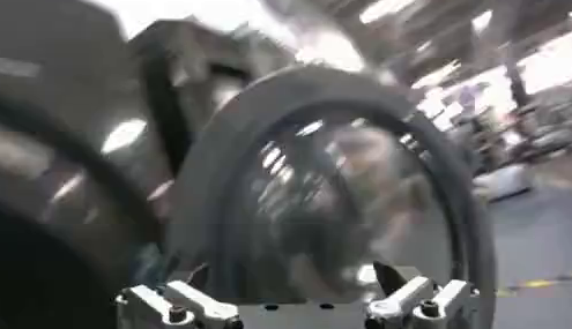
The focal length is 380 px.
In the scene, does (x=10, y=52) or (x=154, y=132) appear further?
(x=154, y=132)

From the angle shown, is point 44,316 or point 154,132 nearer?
point 44,316

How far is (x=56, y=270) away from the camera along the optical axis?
1.203 ft

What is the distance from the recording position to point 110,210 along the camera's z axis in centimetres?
41.5

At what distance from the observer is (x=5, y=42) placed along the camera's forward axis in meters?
0.395

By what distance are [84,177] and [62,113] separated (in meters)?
0.077

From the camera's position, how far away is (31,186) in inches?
14.30

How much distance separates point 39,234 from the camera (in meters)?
0.358

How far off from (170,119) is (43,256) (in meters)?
0.322

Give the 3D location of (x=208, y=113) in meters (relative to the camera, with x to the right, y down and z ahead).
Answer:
(-0.132, -0.086, 0.650)

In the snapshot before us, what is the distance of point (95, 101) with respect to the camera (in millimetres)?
469

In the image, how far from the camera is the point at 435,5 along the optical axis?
24.270 feet

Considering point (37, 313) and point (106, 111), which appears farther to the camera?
point (106, 111)

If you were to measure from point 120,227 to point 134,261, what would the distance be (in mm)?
40

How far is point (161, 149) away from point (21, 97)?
188mm

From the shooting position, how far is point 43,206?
14.31 inches

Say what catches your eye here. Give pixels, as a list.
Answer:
- door (353, 203)

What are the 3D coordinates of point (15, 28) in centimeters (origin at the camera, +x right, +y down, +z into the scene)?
(-29.5, -14.8, 41.3)
